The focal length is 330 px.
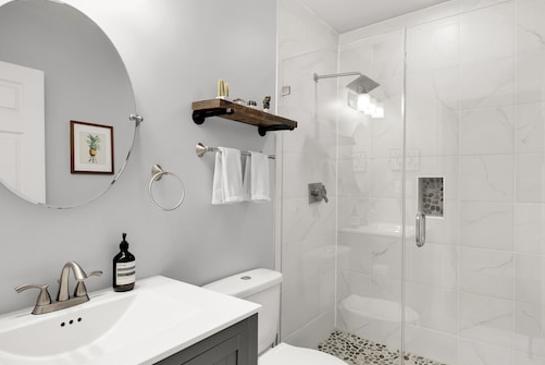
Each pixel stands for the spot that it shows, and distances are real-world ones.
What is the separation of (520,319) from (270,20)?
85.9 inches

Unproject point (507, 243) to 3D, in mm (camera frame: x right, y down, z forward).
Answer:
(1318, 342, 1836)

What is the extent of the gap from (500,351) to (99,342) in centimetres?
206

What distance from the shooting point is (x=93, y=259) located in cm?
113

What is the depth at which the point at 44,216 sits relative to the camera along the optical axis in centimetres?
103

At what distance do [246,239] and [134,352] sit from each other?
3.37 feet

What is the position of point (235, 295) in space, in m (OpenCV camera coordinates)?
(-0.15, 0.47, 1.39)

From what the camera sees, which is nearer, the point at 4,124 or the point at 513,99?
the point at 4,124

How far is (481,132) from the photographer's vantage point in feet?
6.22

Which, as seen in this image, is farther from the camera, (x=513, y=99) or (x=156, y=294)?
(x=513, y=99)

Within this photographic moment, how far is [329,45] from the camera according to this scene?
247 centimetres

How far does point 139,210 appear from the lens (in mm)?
1266

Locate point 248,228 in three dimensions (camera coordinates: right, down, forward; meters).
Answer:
(-0.12, 0.24, 1.77)

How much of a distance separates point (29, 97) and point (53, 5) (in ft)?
0.97

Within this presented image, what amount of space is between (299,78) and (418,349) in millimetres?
1801

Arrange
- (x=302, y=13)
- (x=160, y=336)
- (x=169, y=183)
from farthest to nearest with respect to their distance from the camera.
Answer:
(x=302, y=13)
(x=169, y=183)
(x=160, y=336)

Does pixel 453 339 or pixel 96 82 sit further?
pixel 453 339

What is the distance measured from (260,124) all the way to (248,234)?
579 millimetres

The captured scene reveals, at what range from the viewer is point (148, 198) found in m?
1.29

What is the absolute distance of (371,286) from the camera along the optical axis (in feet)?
6.65

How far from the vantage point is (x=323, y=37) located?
2.41 meters

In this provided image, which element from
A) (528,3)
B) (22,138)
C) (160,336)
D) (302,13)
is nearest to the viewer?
(160,336)

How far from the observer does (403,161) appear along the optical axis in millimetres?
1918
